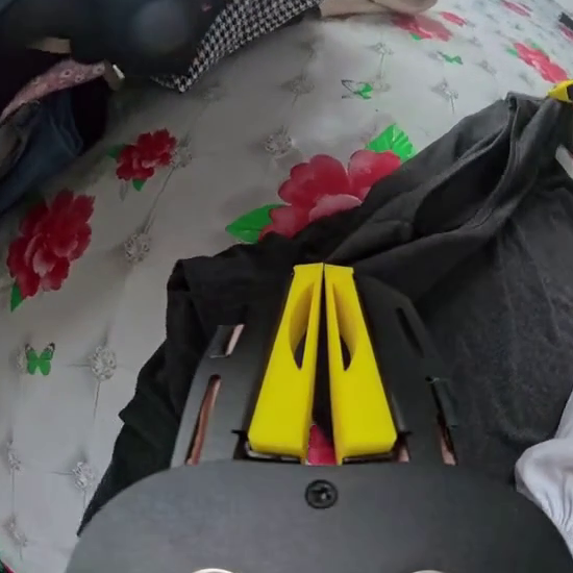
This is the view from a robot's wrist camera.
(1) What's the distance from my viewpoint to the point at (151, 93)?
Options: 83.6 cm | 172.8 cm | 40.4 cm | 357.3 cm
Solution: 40.4 cm
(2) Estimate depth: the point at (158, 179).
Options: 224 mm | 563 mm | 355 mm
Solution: 355 mm
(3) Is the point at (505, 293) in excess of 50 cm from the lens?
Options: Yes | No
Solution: No
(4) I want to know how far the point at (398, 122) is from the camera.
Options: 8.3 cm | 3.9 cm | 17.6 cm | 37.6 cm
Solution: 37.6 cm
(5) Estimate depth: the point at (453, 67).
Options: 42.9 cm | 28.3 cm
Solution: 42.9 cm
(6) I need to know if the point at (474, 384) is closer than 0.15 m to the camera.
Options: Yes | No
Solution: No
